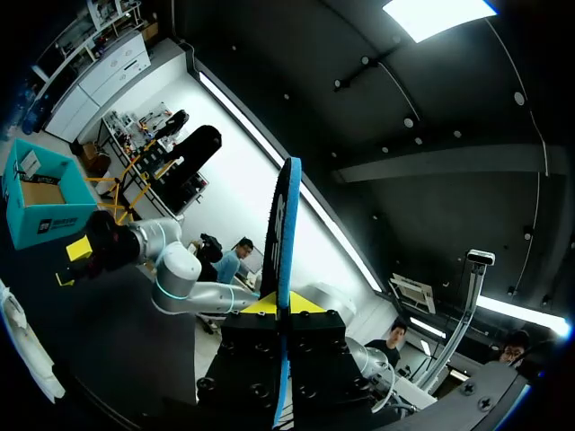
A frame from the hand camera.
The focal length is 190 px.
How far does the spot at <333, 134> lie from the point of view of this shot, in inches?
112.0
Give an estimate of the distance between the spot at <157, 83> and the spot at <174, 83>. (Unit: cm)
37.1
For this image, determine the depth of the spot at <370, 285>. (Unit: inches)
175.3
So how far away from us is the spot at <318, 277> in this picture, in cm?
379.9
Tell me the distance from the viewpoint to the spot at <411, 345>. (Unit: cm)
474.1
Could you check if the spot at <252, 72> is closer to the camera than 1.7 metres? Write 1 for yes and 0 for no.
0
